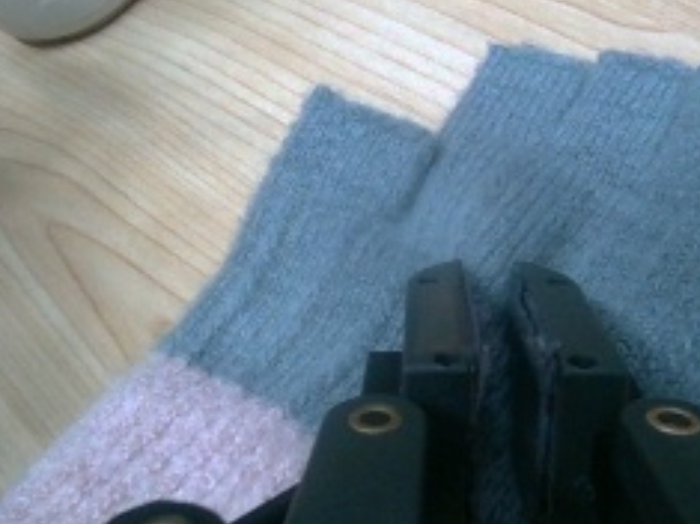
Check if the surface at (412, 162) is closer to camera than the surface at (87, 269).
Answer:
Yep
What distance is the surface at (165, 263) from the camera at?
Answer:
Around 16.2 cm.
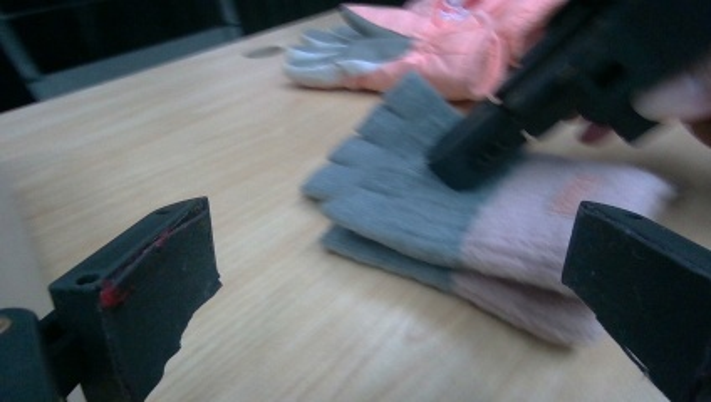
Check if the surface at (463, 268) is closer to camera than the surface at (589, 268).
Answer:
Nope
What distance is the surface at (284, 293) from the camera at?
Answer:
Around 16.1 cm.
